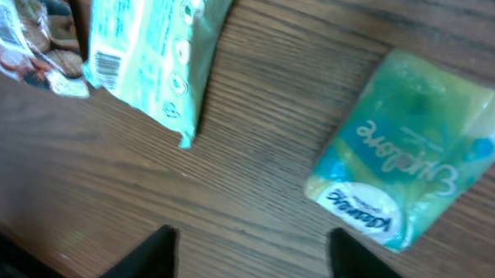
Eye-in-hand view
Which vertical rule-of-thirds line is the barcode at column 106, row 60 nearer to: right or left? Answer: left
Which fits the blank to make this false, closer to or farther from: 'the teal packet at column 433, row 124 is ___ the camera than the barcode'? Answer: farther from
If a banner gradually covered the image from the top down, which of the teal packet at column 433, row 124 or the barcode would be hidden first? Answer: the barcode
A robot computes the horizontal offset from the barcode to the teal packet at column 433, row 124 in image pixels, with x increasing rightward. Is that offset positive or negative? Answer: positive
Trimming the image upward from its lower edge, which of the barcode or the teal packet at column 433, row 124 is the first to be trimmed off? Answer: the teal packet
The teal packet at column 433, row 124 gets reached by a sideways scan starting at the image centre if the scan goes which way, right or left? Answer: right
